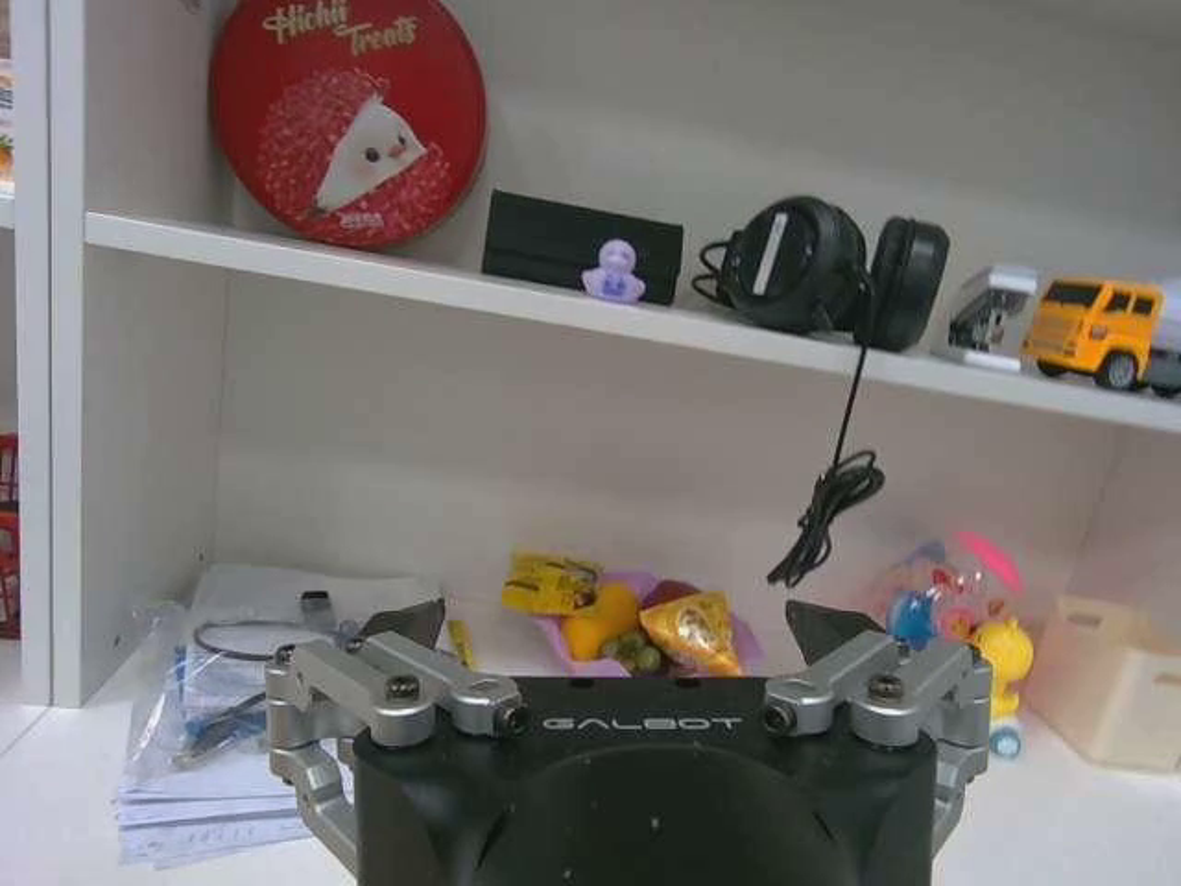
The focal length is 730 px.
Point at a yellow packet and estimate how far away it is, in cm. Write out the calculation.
Pixel: (691, 628)
Edges: (661, 647), (732, 632)
Span in the image = √((732 - 661)² + (647 - 632)²) = 73 px
True span ≈ 6.6 cm
Distance = focal length × true span / span in the image = 730 × 6.6 / 73 = 66.0 cm
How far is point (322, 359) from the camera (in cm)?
69.8
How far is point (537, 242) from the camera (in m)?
0.59
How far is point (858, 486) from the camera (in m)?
0.48
